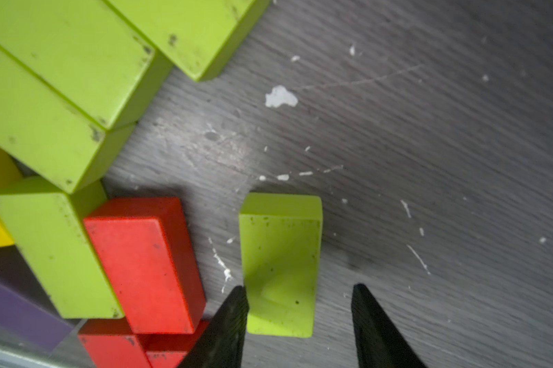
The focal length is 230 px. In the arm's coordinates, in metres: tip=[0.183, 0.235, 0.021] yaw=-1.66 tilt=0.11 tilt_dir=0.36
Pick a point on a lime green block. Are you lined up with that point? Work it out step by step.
Lime green block: pixel (280, 259)
Going straight down, the gripper lands at: (306, 295)
Offset right in the picture ~ -0.010 m
Offset up in the picture ~ 0.019 m
Picture right, in the arm's axes = (cos(yaw), sin(yaw)) = (cos(-1.66), sin(-1.66)) = (-0.089, -0.996)
Picture up, in the arm's axes = (-sin(yaw), cos(yaw)) = (0.996, -0.089)
Move = offset right * picture right + offset up * picture up = -0.010 * (-0.089, -0.996) + 0.019 * (0.996, -0.089) = (0.020, 0.008) m
Goal = tip + move = (0.183, 0.235) + (0.020, 0.008) = (0.203, 0.243) m
Length of the move = sqrt(0.020**2 + 0.008**2) = 0.022 m
Lined up (within 0.02 m)? 0.022 >= 0.02, so no
